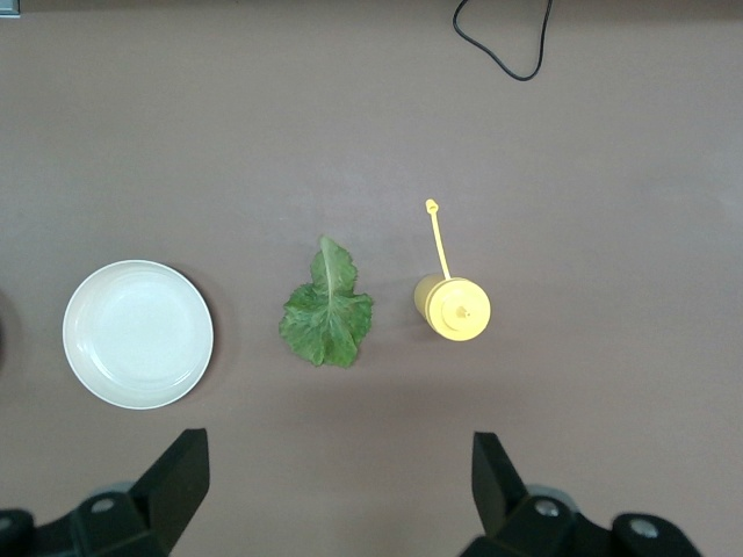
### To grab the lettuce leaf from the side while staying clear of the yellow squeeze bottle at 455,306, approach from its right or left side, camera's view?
left

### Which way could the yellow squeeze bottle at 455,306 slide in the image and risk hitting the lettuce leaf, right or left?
left

